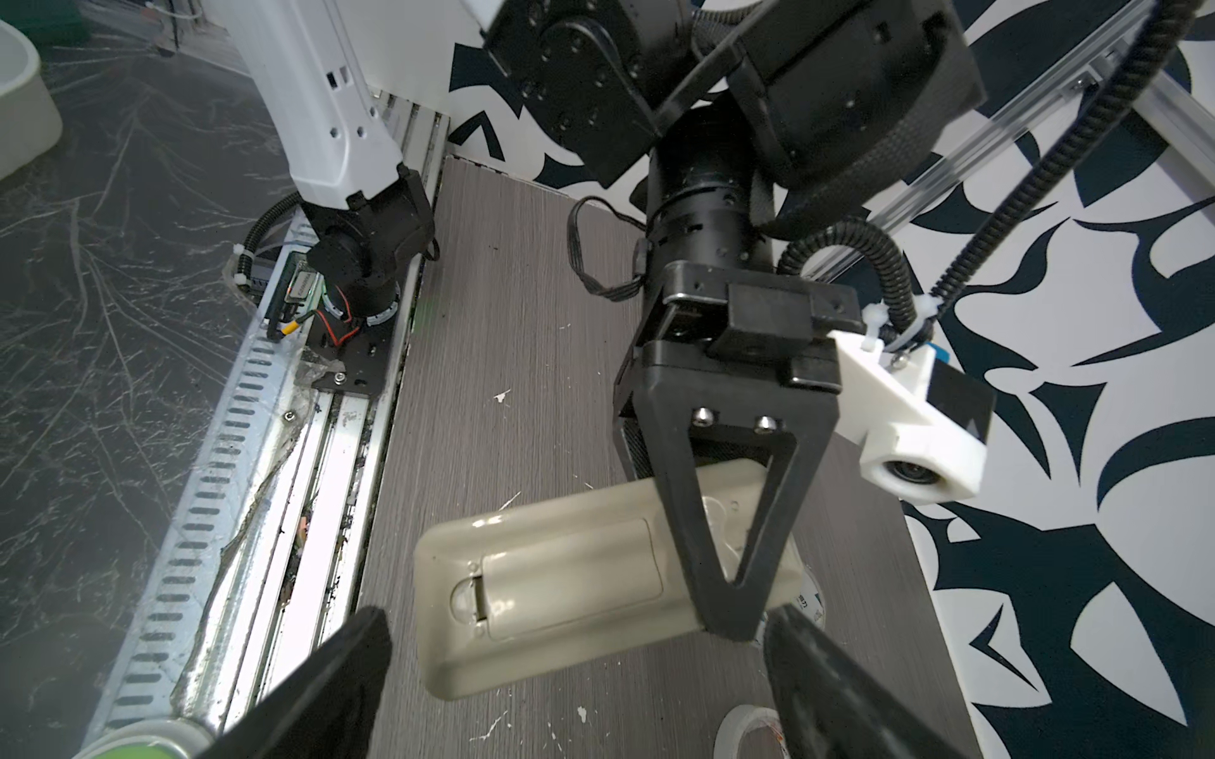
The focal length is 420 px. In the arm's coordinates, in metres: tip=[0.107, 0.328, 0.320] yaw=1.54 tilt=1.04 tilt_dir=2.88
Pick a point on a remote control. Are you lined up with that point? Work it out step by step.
Remote control: pixel (559, 577)
Where the gripper would land if lowered straight down: (523, 634)
Error right in the picture ≈ 0.010 m
Error up in the picture ≈ 0.014 m
Picture right, in the arm's axes = (cos(yaw), sin(yaw)) = (cos(1.54), sin(1.54)) = (0.031, 1.000)
Picture up, in the arm's axes = (-sin(yaw), cos(yaw)) = (-1.000, 0.031)
Move = error right * picture right + error up * picture up = 0.010 * (0.031, 1.000) + 0.014 * (-1.000, 0.031) = (-0.014, 0.010) m
Target = tip + move = (0.107, 0.328) + (-0.014, 0.010) = (0.093, 0.338) m
Distance to move = sqrt((-0.014)^2 + 0.010^2) = 0.017 m
Lined up (within 0.02 m)? 0.017 < 0.02, so yes
